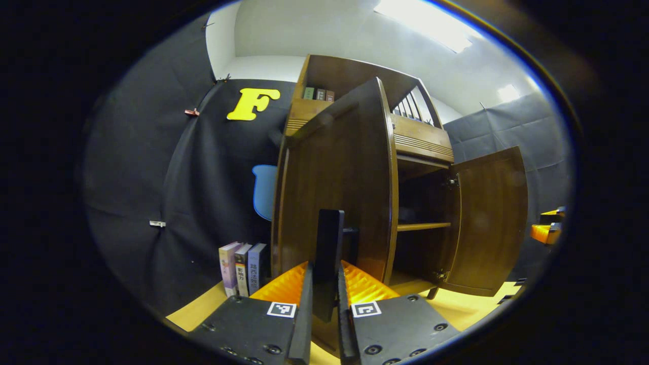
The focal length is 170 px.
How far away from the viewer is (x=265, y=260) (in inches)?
19.62

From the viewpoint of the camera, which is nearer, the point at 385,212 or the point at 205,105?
the point at 385,212

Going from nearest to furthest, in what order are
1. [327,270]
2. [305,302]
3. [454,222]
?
[305,302] < [327,270] < [454,222]

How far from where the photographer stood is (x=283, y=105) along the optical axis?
910 millimetres

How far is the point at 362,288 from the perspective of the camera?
0.08 meters

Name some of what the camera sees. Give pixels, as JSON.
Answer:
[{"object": "yellow floor", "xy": [202, 307]}]

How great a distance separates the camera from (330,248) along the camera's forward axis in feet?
0.38

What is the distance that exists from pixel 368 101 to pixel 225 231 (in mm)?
851

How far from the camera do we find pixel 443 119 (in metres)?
1.69

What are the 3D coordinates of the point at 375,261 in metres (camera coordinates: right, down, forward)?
(0.050, 0.082, 0.132)

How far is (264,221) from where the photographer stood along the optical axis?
76.5 centimetres

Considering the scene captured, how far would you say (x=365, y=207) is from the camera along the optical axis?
156 millimetres

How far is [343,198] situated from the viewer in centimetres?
18.8

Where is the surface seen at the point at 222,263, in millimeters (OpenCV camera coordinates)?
(-324, 287, 392)

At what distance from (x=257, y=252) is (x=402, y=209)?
68.9 centimetres

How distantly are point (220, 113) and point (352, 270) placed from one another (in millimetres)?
1086

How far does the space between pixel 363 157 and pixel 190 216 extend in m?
0.89

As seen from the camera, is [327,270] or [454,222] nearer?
[327,270]
